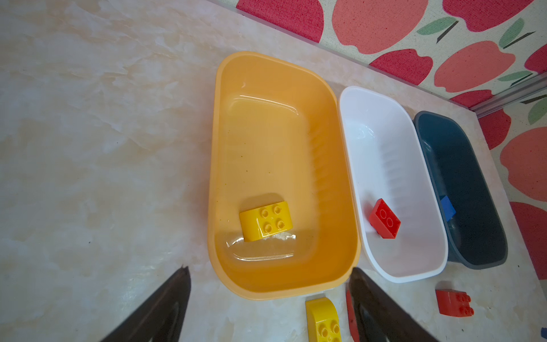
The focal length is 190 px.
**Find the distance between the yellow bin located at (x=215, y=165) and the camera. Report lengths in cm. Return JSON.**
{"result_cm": 17.3}

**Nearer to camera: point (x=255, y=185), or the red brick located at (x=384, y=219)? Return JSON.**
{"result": "point (x=255, y=185)"}

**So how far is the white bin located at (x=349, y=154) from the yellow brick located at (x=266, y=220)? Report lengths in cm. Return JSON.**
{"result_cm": 12.6}

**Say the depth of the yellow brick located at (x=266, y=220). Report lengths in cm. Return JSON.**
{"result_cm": 22.1}

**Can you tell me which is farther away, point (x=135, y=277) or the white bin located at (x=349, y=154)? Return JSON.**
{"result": "white bin located at (x=349, y=154)"}

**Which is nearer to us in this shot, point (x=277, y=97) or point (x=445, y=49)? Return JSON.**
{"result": "point (x=277, y=97)"}

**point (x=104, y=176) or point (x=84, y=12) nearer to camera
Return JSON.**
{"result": "point (x=104, y=176)"}

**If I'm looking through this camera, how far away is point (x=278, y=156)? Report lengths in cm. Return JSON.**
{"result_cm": 27.5}

